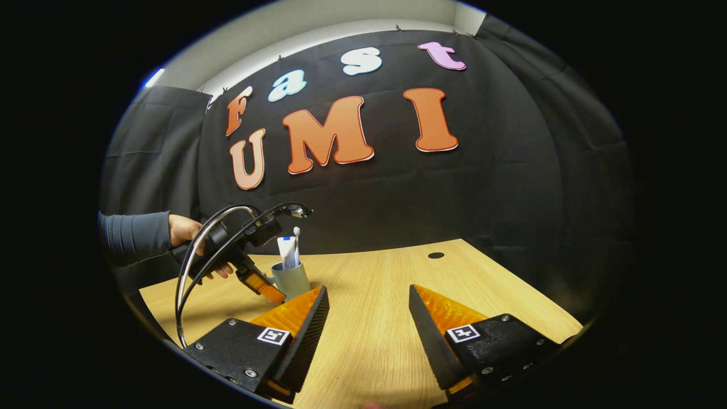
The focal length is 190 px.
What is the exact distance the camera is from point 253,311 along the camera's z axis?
303 millimetres

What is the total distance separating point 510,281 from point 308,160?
0.793 meters

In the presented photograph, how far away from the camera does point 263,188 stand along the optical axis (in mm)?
761

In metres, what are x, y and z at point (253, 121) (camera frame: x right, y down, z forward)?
(-0.591, -0.521, 0.713)

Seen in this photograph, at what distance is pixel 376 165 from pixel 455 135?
321 millimetres

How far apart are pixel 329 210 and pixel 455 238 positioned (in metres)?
0.516

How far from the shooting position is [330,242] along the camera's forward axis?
751mm

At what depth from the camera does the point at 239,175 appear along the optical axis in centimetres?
78.5

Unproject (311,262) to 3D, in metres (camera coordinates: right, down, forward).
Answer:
(-0.216, 0.239, 0.668)

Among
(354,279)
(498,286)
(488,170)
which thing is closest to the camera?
(498,286)

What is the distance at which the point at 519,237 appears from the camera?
568mm

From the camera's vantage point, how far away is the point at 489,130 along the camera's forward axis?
1.680ft

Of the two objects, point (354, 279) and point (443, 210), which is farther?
point (443, 210)

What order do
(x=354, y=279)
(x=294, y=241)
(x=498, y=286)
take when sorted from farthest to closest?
(x=354, y=279)
(x=294, y=241)
(x=498, y=286)

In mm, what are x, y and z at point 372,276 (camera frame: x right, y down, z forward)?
(19, 215, 479)

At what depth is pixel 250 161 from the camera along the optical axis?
0.752 metres

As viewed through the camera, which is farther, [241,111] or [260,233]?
[241,111]

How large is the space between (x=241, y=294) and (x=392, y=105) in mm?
877

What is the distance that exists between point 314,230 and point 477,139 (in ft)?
2.556

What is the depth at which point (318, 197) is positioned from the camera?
71.2 centimetres

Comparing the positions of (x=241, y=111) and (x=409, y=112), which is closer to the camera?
(x=409, y=112)

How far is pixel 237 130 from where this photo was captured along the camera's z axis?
749 millimetres

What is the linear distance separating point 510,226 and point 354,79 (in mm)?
949
